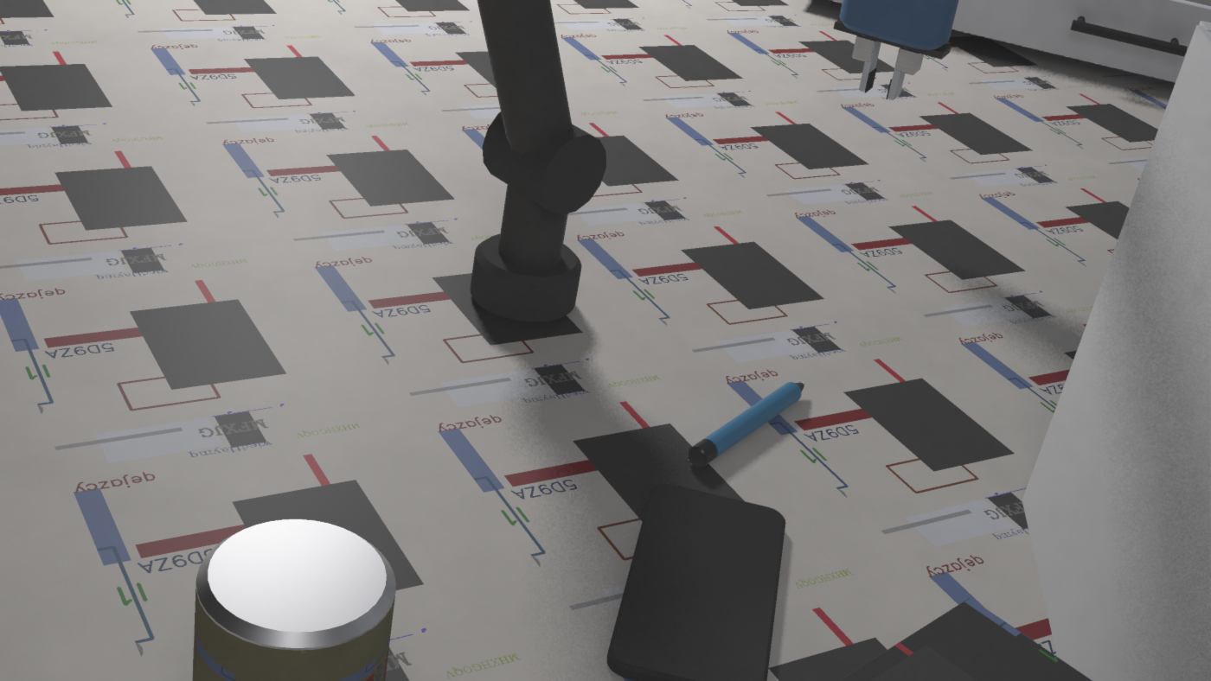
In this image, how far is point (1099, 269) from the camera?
121.7 cm

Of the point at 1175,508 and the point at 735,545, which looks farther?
the point at 735,545

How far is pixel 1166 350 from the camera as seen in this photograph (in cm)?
70.7

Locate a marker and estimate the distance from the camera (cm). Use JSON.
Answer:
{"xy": [744, 424], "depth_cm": 90.0}

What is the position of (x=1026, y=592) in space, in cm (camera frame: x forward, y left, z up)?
(82.1, -22.8, -13.7)

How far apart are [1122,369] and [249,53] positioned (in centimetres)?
84.2

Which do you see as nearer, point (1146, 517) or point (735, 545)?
point (1146, 517)

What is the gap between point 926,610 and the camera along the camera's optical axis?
0.793 metres

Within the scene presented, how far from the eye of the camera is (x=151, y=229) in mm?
1016

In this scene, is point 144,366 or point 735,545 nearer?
point 735,545

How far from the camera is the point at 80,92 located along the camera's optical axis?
46.94 inches

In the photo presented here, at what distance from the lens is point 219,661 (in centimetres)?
55.2

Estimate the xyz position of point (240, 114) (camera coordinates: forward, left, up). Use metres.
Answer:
(1.205, 0.291, 0.180)

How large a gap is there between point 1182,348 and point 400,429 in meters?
0.417

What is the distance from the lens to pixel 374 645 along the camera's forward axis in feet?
1.851

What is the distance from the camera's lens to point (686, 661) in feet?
2.347

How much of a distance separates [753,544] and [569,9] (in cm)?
90.2

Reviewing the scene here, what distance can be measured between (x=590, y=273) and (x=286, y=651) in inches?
21.93
